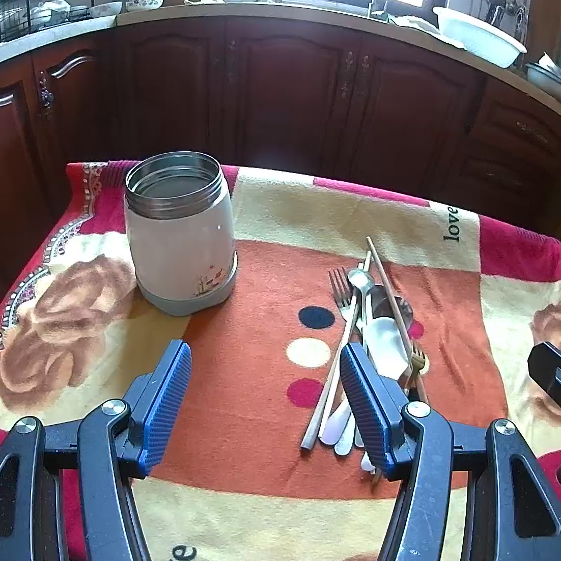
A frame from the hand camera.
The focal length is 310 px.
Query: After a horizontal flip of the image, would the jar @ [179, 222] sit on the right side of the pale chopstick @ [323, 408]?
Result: yes
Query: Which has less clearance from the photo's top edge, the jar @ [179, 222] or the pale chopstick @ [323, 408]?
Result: the jar
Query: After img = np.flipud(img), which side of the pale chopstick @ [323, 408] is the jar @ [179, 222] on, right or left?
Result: left
